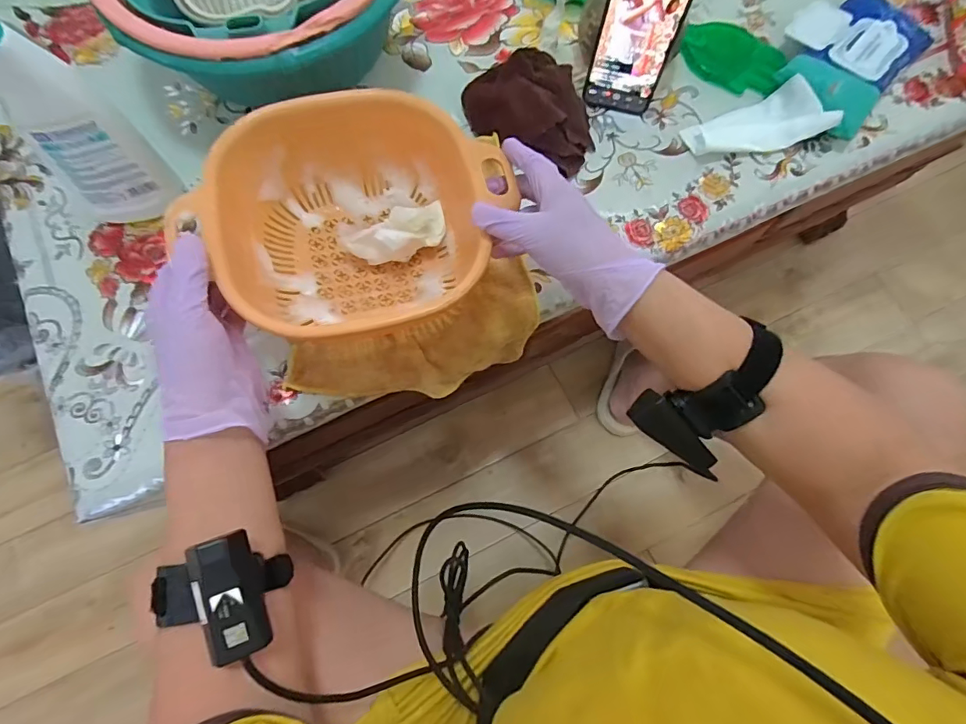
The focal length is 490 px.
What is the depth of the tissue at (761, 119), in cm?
53.7
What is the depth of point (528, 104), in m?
0.51
